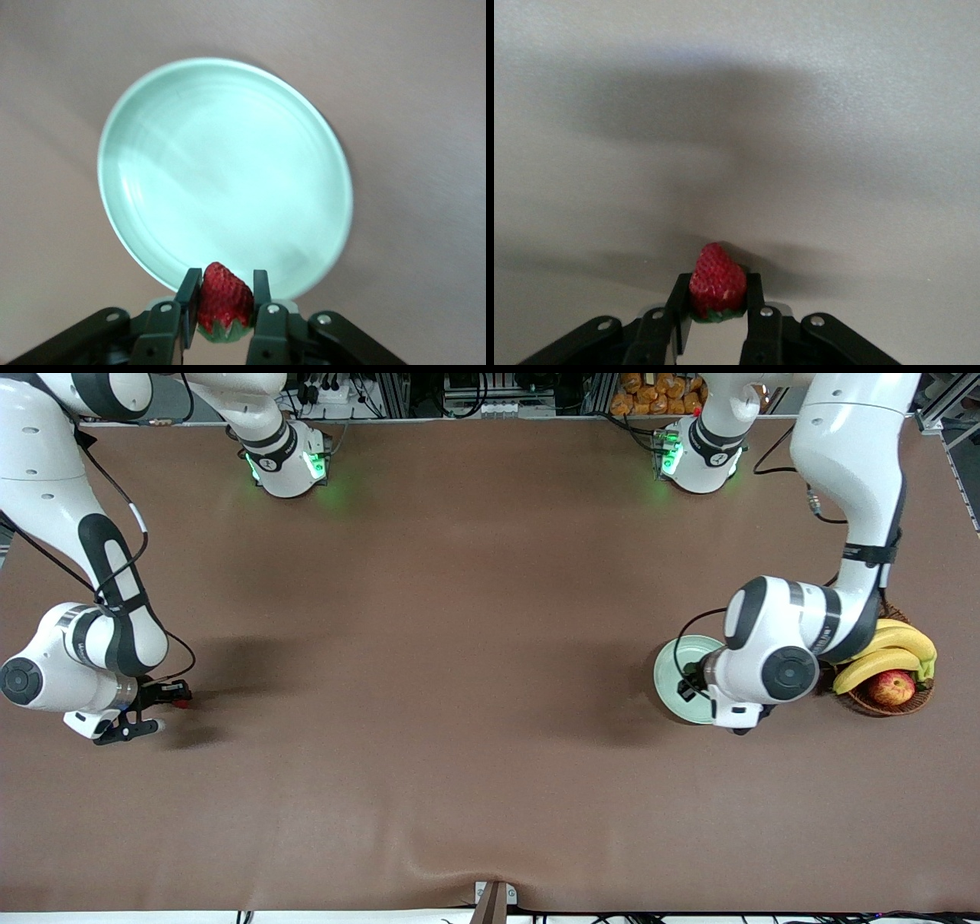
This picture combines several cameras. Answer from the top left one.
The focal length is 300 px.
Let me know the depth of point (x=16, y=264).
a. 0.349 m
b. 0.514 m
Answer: a
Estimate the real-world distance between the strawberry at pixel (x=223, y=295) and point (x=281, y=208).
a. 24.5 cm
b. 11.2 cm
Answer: b
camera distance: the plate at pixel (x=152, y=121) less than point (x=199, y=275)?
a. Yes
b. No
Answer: b
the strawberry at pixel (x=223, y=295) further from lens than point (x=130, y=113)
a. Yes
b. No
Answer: b
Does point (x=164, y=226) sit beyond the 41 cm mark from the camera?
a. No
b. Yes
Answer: a
